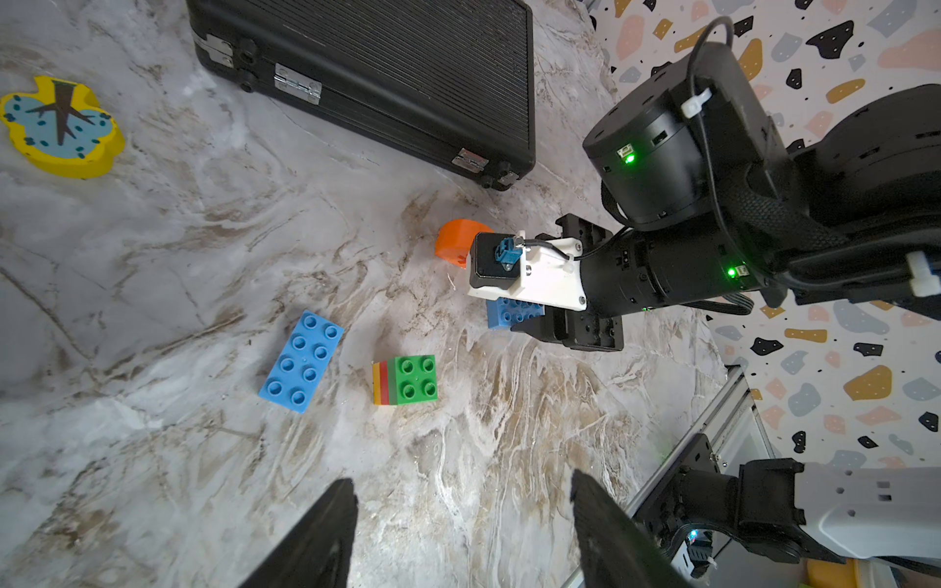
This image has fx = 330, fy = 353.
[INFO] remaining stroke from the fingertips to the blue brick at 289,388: 11.8 centimetres
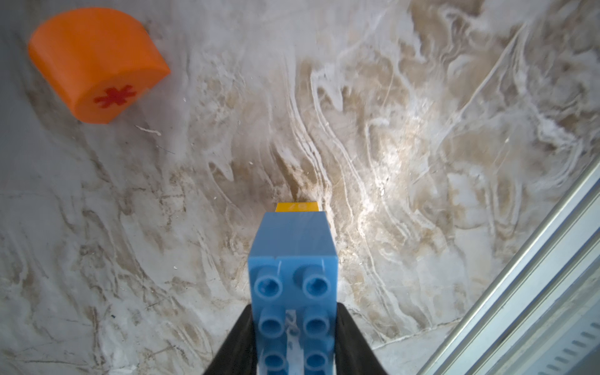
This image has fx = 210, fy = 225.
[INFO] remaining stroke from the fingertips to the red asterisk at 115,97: 8.1 centimetres
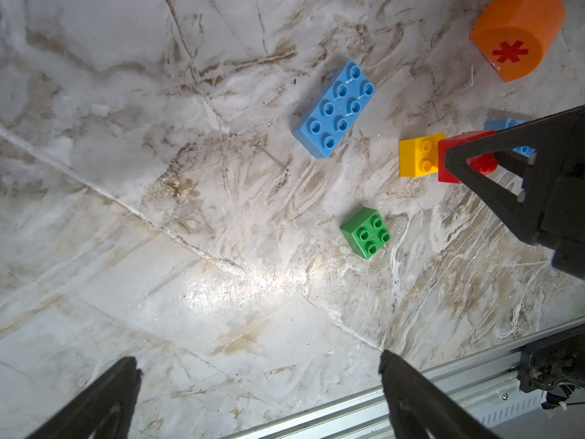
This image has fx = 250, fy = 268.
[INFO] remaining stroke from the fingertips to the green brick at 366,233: 13.2 centimetres
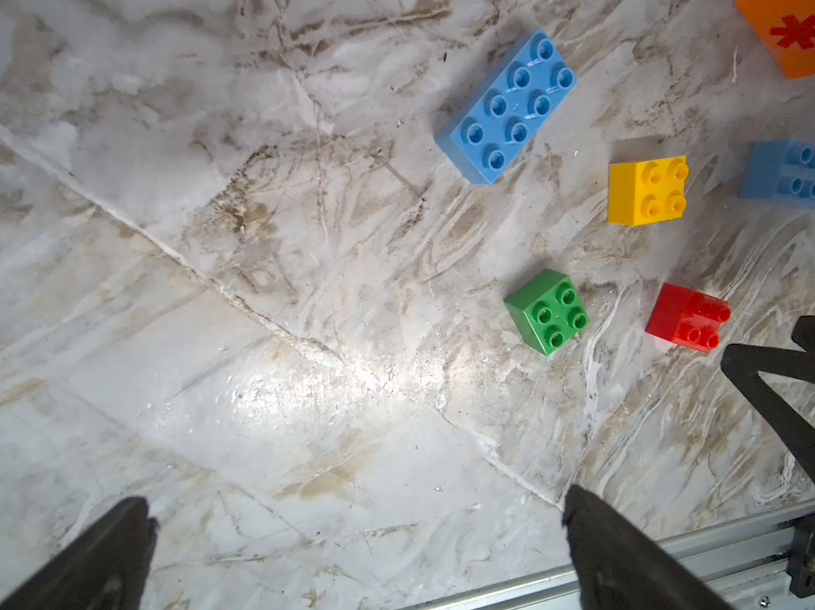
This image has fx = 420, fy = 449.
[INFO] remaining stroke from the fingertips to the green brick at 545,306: 12.9 centimetres
